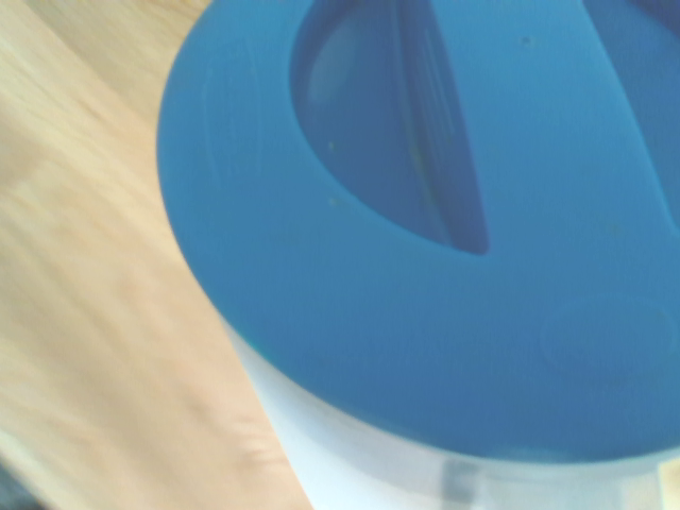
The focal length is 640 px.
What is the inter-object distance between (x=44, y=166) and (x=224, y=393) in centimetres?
17.4

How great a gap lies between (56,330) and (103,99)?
0.143 m

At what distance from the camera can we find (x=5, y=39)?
0.402 m

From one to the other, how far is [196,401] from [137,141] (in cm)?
16.0

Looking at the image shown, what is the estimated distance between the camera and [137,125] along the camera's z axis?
1.304 ft

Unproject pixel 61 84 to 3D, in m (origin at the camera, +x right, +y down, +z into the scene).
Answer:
(-0.172, -0.101, 0.399)

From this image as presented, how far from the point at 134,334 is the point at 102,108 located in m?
0.140

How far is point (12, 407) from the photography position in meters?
0.366

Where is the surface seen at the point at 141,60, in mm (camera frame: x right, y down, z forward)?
(-124, -118, 405)

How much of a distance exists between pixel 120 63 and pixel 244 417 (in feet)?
0.753

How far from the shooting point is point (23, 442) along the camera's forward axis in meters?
0.363

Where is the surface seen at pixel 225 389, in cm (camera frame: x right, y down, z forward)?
(-6.7, 8.1, 37.3)

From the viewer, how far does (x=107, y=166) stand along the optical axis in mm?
392

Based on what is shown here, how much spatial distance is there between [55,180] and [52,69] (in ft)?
0.232

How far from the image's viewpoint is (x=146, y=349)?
375 mm

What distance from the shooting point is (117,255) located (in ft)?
1.256

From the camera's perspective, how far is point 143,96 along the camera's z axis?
1.315ft

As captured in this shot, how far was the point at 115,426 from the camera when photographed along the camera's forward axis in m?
0.367
